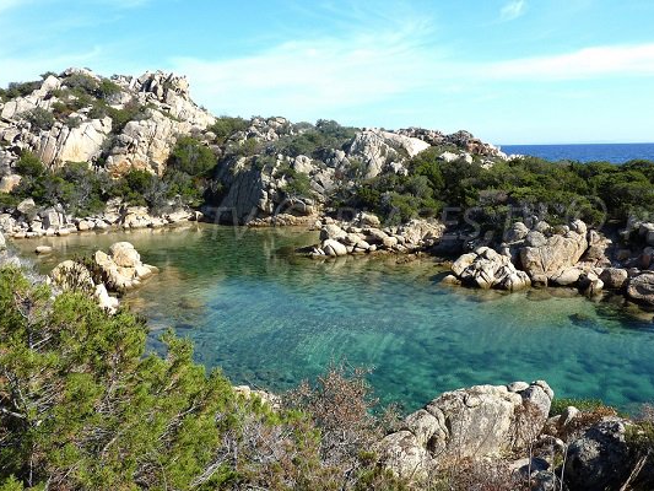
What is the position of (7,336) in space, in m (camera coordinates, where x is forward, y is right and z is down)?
(5.92, -3.92, 1.12)

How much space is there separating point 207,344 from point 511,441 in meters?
12.8

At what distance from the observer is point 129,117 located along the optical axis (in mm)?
62920

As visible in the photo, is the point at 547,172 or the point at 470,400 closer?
the point at 470,400

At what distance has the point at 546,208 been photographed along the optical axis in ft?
119

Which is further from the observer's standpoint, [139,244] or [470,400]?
[139,244]

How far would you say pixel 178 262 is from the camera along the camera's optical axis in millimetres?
35322

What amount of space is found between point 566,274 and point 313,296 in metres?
15.5

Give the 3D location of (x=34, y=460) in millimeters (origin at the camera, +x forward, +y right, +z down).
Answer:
(5381, -3264, 2407)

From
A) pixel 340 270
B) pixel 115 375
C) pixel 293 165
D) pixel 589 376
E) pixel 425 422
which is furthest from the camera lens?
pixel 293 165

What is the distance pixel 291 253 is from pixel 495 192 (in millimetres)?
17885

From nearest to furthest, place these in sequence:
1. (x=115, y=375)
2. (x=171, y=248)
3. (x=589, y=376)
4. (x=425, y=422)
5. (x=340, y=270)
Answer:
(x=115, y=375) < (x=425, y=422) < (x=589, y=376) < (x=340, y=270) < (x=171, y=248)

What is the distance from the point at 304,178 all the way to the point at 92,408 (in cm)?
5013

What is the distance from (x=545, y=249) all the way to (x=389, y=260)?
11.0 metres

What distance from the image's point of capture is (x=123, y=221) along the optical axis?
52.1m

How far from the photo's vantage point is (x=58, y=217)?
47832 mm

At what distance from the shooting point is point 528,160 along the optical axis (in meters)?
49.9

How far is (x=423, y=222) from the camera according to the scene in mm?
43412

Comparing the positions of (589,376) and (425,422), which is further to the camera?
(589,376)

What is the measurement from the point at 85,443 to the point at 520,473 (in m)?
7.36

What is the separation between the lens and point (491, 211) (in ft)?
124

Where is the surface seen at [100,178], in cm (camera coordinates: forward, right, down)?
(5411, -2553, -753)

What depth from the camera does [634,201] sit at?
35.2 m
